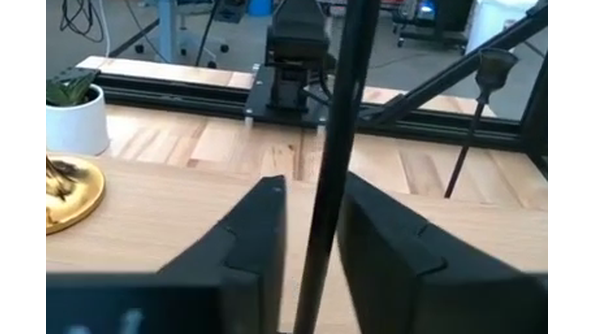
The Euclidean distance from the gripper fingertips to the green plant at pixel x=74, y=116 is 44.8 centimeters.
